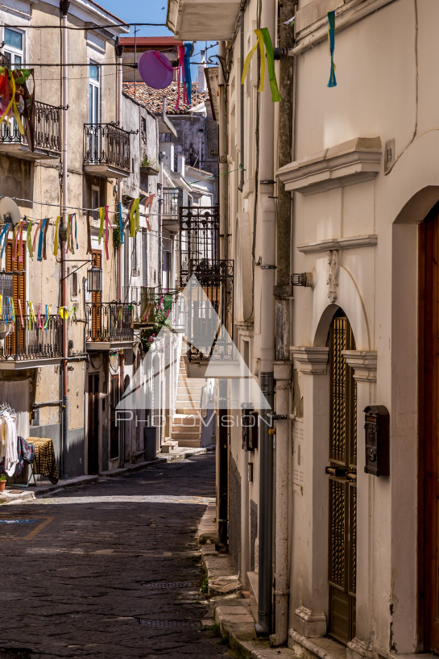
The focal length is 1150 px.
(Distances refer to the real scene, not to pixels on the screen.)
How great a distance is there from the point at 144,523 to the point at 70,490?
30.6ft

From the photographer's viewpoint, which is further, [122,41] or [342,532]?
[122,41]

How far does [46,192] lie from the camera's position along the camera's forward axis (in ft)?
93.3

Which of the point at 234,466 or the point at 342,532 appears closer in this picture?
the point at 342,532

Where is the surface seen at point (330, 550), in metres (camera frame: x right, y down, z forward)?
(0.83, 1.65, 8.63)

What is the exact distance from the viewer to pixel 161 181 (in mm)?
40810

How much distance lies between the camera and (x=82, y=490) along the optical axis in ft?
93.0

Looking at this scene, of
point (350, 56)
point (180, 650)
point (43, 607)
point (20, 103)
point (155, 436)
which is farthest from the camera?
point (155, 436)

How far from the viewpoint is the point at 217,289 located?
18.3 metres

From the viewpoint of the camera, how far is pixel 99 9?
101ft

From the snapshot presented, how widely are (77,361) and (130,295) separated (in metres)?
5.85

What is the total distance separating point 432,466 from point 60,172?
23.3 m

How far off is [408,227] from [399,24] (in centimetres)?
120

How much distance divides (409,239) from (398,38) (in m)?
1.20

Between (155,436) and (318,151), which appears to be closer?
(318,151)

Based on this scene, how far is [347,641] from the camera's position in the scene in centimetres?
813

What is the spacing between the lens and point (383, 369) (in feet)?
23.3

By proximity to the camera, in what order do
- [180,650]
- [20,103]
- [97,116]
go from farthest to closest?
[97,116] → [20,103] → [180,650]

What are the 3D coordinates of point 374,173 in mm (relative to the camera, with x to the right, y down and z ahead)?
(972, -983, 7295)

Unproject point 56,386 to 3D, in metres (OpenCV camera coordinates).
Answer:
(-4.11, 1.45, 29.05)

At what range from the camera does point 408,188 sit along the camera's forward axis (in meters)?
6.71

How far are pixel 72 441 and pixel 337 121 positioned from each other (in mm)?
22855

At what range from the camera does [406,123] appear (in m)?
6.81
